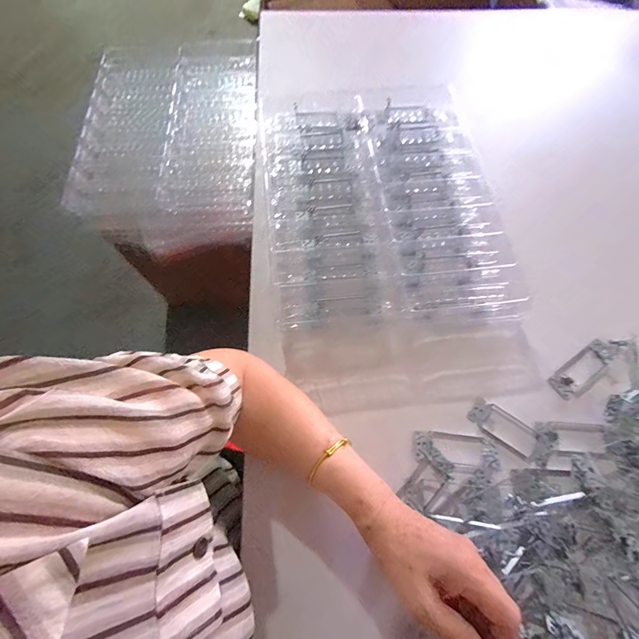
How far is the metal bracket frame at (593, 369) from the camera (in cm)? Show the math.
Edges: (547, 380), (638, 366)
True size ≈ 12.8 cm
Size in the image = √((638 − 547)² + (380 − 366)²) = 92 px
Focal length ≈ 330 px
Distance = focal length × true size / size in the image = 330 × 12.8 / 92 = 45.9 cm
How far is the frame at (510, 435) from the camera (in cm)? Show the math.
Edges: (474, 403), (550, 454)
True size ≈ 11.9 cm
Size in the image = √((550 − 474)² + (454 − 403)²) = 92 px
Distance = focal length × true size / size in the image = 330 × 11.9 / 92 = 42.7 cm
